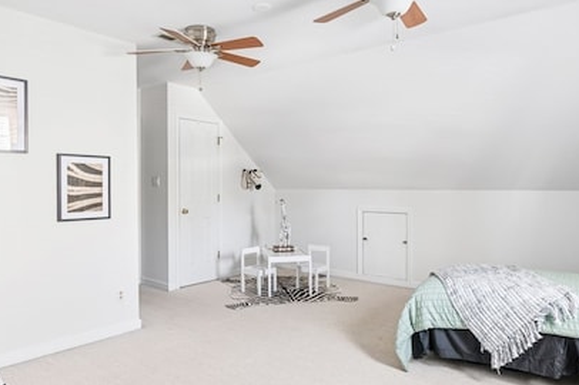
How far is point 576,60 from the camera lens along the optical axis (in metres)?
3.24

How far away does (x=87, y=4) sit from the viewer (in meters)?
2.95

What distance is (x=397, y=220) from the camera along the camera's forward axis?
5500mm

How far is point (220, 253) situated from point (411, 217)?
2.47 metres

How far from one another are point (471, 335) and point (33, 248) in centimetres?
311

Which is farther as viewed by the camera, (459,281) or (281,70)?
(281,70)

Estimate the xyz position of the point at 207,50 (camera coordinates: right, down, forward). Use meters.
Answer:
(-0.61, -1.05, 3.27)

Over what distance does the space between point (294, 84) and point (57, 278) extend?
9.17 feet

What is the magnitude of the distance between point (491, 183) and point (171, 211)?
355 cm

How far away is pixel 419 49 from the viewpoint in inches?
143

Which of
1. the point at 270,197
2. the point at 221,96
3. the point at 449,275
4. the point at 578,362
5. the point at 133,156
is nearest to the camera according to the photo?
the point at 578,362

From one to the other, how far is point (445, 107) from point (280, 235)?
3.23m

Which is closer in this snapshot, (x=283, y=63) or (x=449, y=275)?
(x=449, y=275)

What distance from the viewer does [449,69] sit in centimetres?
369

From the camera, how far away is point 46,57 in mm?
3256

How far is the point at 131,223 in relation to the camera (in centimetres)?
387

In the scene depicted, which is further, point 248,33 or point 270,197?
point 270,197

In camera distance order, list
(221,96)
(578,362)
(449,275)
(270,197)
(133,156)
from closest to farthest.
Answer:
(578,362) → (449,275) → (133,156) → (221,96) → (270,197)

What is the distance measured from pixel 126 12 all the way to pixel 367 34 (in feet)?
5.91

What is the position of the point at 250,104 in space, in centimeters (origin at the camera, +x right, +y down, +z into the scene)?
(-46, -102, 515)

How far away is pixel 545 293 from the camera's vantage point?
281cm

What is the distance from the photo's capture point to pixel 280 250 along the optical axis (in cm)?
528

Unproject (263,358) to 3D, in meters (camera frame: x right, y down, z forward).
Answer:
(-0.19, 1.20, 3.21)
